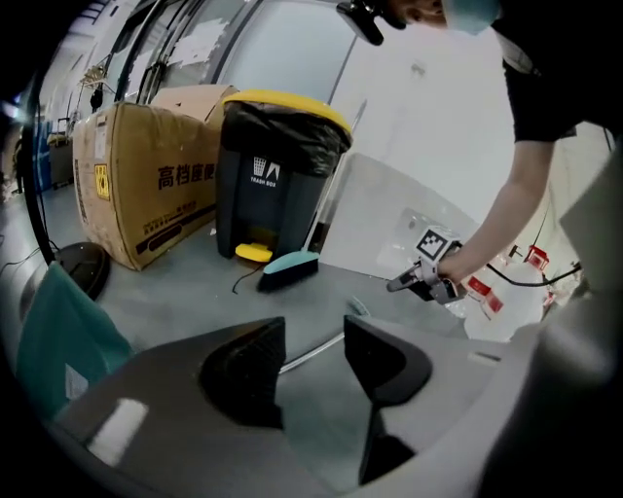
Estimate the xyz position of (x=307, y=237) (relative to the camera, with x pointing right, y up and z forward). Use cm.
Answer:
(-2.4, 3.3, 50.8)

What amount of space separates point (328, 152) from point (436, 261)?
1.154ft

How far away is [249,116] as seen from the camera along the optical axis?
0.266 metres

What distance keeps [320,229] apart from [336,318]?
449 mm

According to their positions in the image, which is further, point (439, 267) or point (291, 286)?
point (291, 286)

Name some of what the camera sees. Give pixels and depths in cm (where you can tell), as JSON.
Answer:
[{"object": "yellow lid", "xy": [284, 101]}, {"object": "handle", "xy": [313, 353], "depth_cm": 31.0}, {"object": "pan", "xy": [58, 341]}, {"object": "cardboard box", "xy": [147, 180]}, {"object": "teal brush", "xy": [289, 267], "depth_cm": 46.7}]

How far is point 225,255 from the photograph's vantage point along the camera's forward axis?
0.507 metres

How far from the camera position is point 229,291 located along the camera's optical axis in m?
0.396

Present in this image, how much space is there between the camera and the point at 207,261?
0.463 meters

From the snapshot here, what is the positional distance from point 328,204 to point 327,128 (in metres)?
0.354

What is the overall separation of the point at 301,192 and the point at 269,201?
10.2 cm

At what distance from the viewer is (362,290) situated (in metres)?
0.601

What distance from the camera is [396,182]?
50.2cm

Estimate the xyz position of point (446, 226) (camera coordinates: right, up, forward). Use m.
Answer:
(0.645, 0.104, 0.569)

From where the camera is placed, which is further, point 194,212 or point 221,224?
point 194,212

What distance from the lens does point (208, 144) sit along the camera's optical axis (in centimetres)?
45.5

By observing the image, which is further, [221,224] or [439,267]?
[221,224]

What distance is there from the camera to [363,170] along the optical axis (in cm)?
50.1
